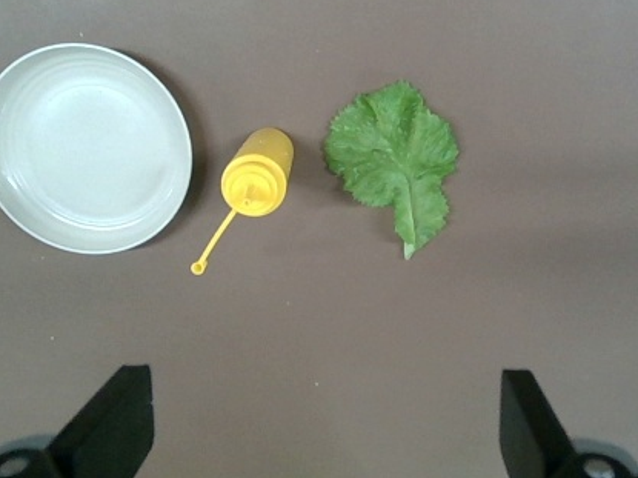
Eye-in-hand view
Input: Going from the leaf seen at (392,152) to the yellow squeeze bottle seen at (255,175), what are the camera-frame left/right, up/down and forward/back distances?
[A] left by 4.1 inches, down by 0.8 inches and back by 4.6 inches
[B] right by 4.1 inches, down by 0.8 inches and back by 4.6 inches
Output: A
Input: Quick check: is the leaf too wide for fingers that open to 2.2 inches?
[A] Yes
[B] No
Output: A
